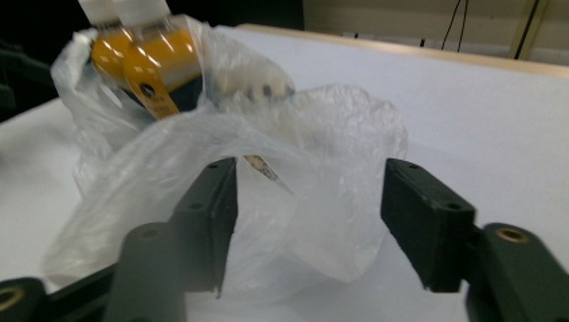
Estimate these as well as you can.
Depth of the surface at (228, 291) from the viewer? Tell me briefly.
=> Roughly 18.9 centimeters from the viewpoint.
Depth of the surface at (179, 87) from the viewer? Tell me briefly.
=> Roughly 19.2 centimeters from the viewpoint.
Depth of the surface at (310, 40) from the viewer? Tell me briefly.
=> Roughly 49.9 centimeters from the viewpoint.
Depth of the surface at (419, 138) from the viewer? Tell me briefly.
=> Roughly 27.2 centimeters from the viewpoint.
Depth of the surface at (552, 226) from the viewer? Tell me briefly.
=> Roughly 19.1 centimeters from the viewpoint.
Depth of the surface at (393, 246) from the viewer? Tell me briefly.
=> Roughly 19.6 centimeters from the viewpoint.
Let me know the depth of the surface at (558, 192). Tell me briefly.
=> About 20.7 centimeters.
